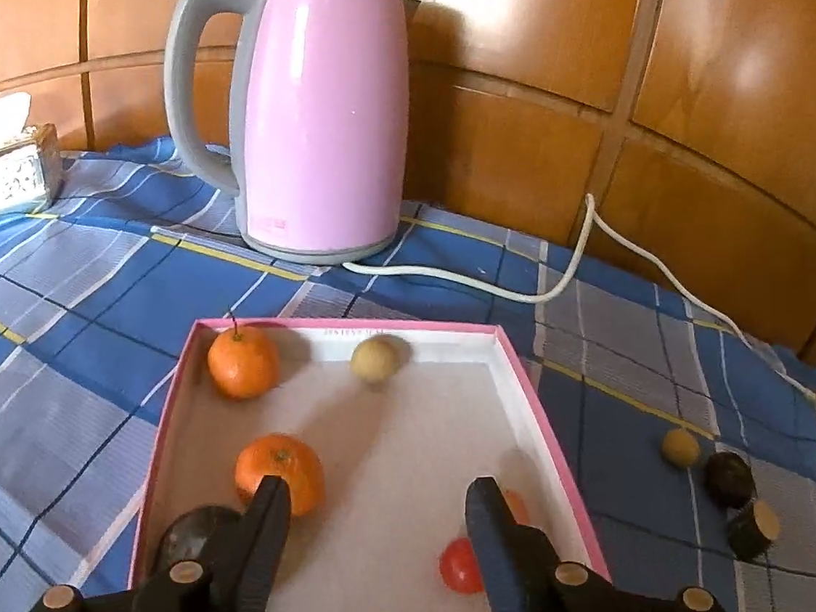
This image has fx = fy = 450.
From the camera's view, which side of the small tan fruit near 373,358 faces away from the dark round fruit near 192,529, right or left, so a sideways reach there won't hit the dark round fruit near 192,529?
right
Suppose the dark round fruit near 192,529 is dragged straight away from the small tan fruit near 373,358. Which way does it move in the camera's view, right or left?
left
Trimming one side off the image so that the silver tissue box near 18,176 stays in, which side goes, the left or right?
right
